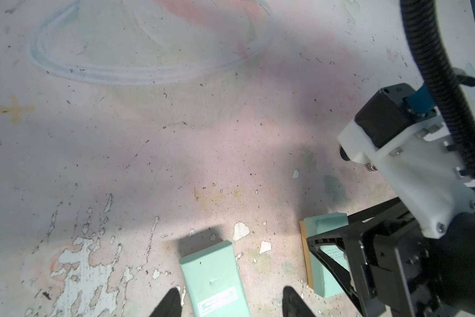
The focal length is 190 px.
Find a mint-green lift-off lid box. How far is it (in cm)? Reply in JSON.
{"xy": [209, 267], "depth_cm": 17.2}
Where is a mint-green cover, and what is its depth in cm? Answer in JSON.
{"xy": [319, 224], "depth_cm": 21.0}
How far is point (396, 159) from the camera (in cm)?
12.4
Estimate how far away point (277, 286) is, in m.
0.22
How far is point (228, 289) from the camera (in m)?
0.17
